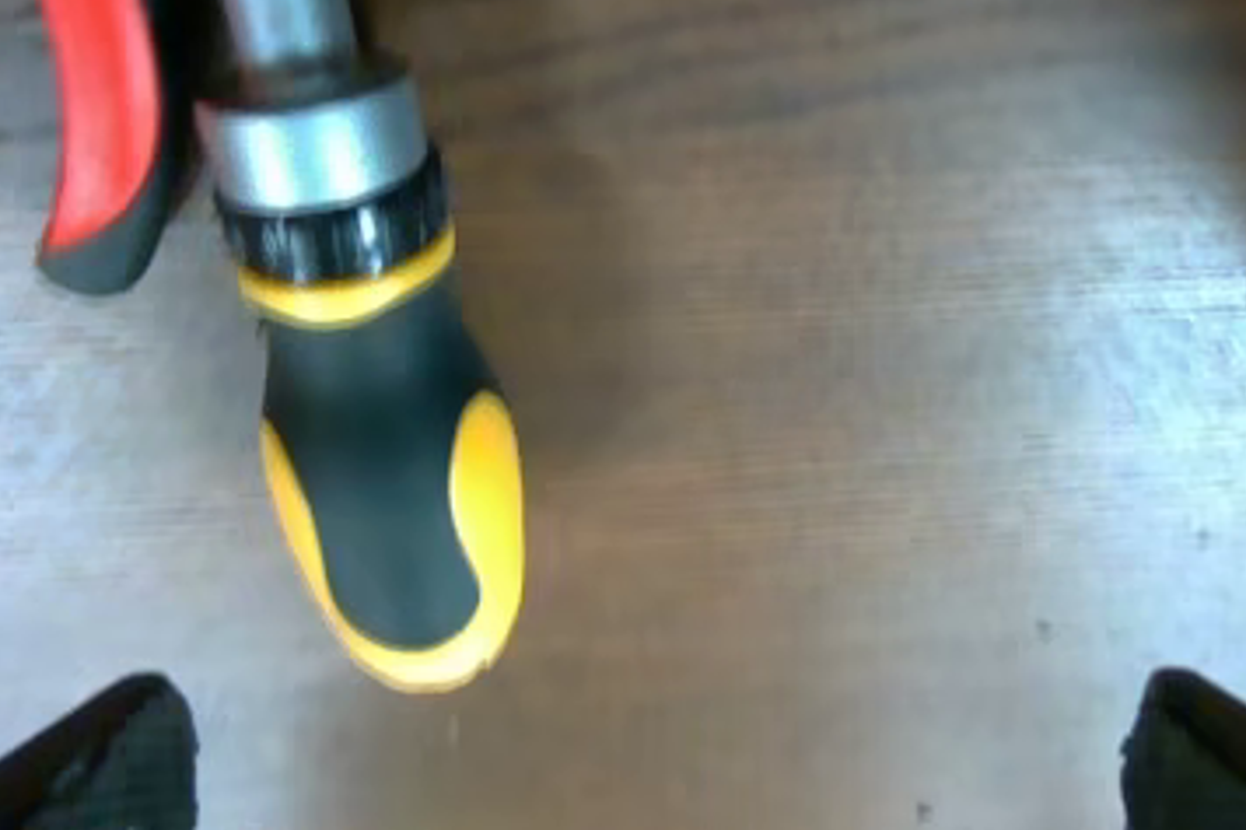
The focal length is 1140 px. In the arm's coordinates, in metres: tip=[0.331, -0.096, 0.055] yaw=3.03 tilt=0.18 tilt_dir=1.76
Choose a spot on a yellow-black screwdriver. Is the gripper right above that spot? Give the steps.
Yellow-black screwdriver: at (393, 464)
Where the gripper would land: (657, 287)
Gap right in the picture ~ -0.028 m
Gap up in the picture ~ 0.001 m
Picture right, in the arm's axes = (cos(yaw), sin(yaw)) = (cos(3.03), sin(3.03)) = (-0.994, 0.111)
Picture up, in the arm's axes = (-sin(yaw), cos(yaw)) = (-0.111, -0.994)
Move = gap right * picture right + gap up * picture up = -0.028 * (-0.994, 0.111) + 0.001 * (-0.111, -0.994) = (0.028, -0.004) m
Goal = tip + move = (0.331, -0.096) + (0.028, -0.004) = (0.359, -0.100) m
Distance to move = sqrt(0.028**2 + (-0.004)**2) = 0.028 m
Lined up (within 0.02 m)? 0.028 >= 0.02, so no
